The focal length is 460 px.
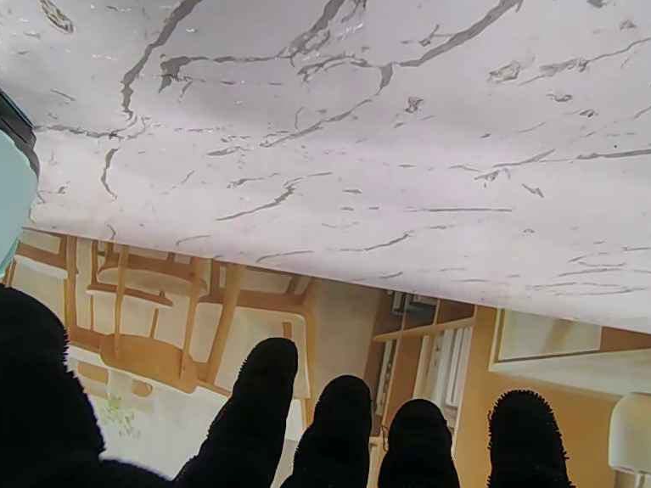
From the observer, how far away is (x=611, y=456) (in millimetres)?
445

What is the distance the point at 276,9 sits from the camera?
121 millimetres

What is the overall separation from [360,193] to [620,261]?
0.479ft

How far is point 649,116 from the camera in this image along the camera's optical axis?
0.427 ft

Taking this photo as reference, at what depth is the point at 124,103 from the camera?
190 millimetres

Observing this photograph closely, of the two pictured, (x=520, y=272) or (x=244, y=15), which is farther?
(x=520, y=272)

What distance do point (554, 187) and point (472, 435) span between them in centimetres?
37.9

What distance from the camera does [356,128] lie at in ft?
0.56

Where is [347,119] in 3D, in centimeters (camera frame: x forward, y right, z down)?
(16.6, 0.8, -4.4)

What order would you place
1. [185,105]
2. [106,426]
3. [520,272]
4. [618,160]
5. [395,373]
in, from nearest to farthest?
[618,160] < [185,105] < [520,272] < [395,373] < [106,426]

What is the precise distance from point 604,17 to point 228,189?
20.7 centimetres

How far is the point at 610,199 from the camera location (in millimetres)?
182

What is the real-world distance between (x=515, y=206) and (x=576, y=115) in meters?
0.08

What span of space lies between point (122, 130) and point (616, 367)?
1.608ft

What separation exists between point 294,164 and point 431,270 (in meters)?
0.18

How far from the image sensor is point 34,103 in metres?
0.21

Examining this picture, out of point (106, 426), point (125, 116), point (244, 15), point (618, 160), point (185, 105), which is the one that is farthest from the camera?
point (106, 426)

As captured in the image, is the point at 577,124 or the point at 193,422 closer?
the point at 577,124

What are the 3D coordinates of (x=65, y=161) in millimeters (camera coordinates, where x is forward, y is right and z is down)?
(288, -162, -51)

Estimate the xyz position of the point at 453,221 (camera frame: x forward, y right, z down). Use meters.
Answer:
(0.243, 0.066, -0.012)

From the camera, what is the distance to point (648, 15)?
0.10 m

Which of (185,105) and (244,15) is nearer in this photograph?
(244,15)

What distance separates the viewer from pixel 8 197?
216 millimetres
